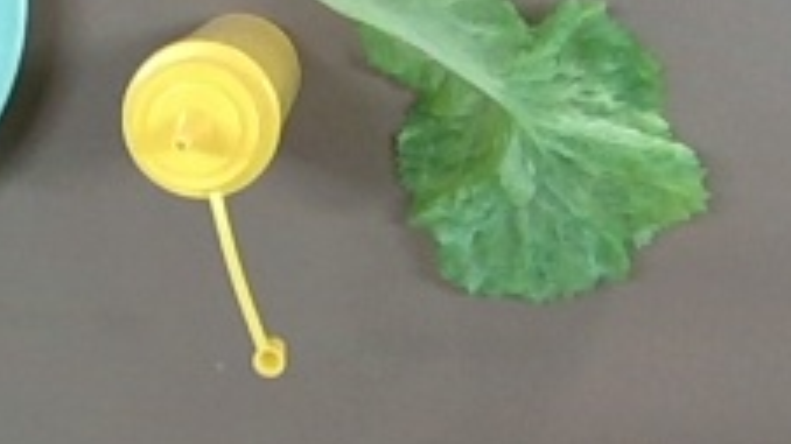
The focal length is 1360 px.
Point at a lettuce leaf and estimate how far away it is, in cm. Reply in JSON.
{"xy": [544, 162], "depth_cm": 53.2}
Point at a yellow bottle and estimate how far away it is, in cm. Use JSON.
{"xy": [208, 96], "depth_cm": 39.3}
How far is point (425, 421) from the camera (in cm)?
58.0
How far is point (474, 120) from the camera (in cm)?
53.4
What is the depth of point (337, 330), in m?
0.569
